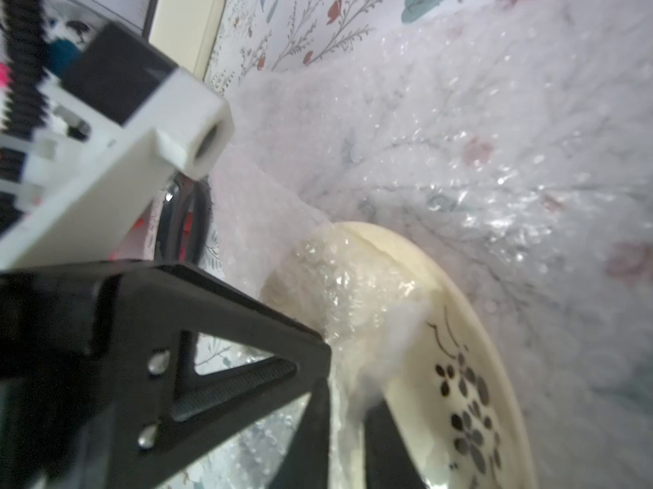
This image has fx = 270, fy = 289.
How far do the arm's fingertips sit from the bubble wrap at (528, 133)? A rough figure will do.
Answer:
11 cm.
